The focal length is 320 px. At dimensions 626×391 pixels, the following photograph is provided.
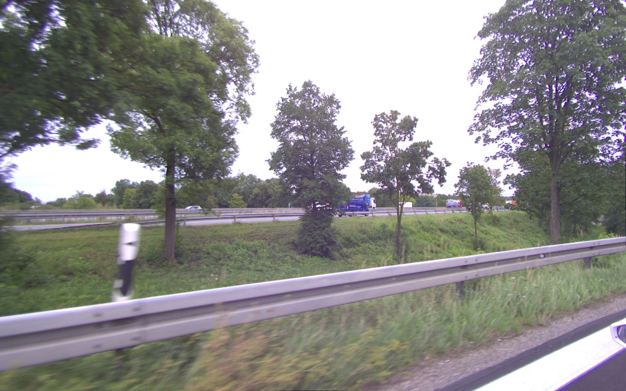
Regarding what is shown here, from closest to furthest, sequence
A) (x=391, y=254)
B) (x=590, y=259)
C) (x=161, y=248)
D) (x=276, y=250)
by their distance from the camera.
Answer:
(x=590, y=259) → (x=161, y=248) → (x=276, y=250) → (x=391, y=254)

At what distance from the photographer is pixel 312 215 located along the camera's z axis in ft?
77.7

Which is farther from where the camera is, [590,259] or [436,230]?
[436,230]

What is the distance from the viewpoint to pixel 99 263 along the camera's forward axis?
571 inches

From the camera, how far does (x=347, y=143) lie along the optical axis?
76.3 ft

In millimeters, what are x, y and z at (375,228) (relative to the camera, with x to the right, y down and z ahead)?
(6257, 3071, 33594)

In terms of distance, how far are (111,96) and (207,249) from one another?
50.9ft

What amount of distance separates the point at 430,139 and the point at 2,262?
2854 cm

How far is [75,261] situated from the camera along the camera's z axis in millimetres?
13962

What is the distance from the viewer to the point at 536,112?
1616 cm

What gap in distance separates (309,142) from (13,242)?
721 inches

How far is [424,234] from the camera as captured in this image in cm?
3778

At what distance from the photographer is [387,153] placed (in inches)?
1107

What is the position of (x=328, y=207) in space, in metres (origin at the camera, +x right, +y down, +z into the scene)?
(1.00, 0.70, 23.81)

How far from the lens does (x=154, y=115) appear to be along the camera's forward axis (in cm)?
658

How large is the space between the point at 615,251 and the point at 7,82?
477 inches

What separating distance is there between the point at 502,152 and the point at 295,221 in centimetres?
1681

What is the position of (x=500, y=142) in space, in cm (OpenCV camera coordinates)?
(1051, -303, 1825)

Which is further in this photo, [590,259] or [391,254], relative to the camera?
[391,254]

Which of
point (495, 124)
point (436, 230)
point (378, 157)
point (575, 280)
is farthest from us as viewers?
point (436, 230)

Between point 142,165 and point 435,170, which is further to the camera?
point 435,170

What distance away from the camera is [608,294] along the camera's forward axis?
16.8ft

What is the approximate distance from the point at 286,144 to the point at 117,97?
17.8 m
